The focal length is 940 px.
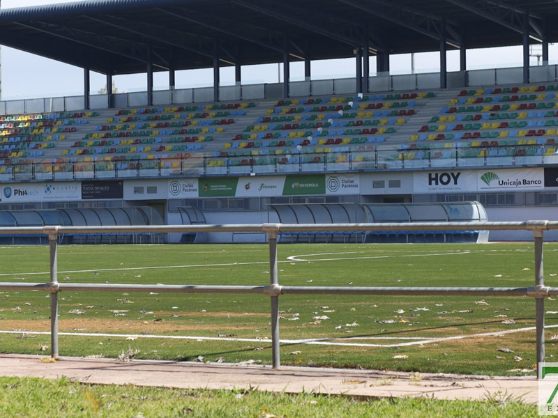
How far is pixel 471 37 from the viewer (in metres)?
58.3

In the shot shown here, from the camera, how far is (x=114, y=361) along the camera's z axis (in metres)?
7.63

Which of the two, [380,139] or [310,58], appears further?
[310,58]

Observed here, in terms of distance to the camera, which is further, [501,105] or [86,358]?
[501,105]

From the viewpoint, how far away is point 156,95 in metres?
65.0

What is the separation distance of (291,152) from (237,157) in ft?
10.3

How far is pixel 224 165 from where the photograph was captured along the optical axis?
50907 millimetres

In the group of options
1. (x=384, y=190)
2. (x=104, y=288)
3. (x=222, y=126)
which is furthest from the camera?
(x=222, y=126)

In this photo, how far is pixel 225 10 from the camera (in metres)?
55.2

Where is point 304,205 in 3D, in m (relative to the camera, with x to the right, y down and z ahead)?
(1.28, -0.19, 47.02)

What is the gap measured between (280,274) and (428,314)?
853 cm

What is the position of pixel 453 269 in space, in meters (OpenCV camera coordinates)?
(3.67, 1.29, 19.79)

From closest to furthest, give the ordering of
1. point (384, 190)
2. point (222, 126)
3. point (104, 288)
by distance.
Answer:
point (104, 288), point (384, 190), point (222, 126)

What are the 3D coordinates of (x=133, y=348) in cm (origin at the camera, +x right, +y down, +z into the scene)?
(-134, 128, 859)

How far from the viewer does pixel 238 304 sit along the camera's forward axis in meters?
13.4

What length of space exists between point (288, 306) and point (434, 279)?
5.06m

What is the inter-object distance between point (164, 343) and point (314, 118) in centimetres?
4733

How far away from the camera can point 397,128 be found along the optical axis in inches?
2044

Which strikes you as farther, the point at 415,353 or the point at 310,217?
the point at 310,217

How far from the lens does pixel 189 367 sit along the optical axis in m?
7.26

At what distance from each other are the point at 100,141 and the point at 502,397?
56.2 meters

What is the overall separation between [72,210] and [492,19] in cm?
2554

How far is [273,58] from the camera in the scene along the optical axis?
64.6 meters
